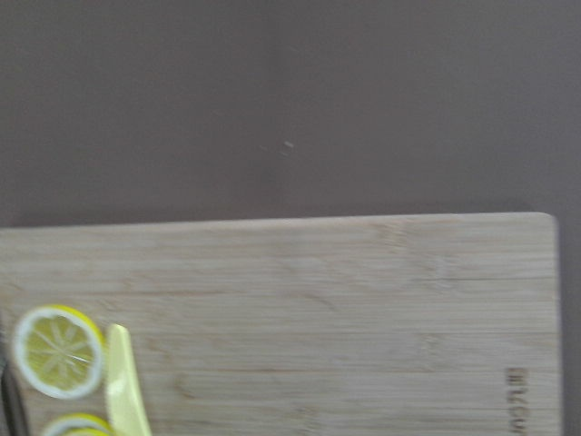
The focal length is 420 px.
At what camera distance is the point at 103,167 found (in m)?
0.268

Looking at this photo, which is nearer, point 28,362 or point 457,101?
point 457,101

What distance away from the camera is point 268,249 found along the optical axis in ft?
0.819

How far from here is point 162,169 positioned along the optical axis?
0.868 ft

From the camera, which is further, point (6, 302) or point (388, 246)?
point (6, 302)

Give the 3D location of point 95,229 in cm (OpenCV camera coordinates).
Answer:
(-12.0, 0.5, 26.0)

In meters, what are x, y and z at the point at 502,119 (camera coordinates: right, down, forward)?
(0.121, -0.058, 0.242)

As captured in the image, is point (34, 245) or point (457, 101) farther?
point (34, 245)

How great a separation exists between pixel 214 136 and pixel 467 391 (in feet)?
0.704

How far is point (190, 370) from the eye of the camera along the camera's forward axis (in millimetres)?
267

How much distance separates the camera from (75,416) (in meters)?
0.272

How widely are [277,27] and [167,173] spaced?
0.110m

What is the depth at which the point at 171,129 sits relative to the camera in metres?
0.260

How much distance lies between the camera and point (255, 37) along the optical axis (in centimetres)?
24.9

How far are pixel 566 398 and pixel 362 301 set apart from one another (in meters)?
0.142

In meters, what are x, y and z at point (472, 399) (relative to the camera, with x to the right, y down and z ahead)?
(0.107, 0.105, 0.249)

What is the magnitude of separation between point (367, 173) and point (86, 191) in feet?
0.588

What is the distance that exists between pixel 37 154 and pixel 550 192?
1.040ft

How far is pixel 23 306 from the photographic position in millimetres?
273

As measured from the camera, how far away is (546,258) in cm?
23.4

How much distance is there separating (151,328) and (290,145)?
0.143m
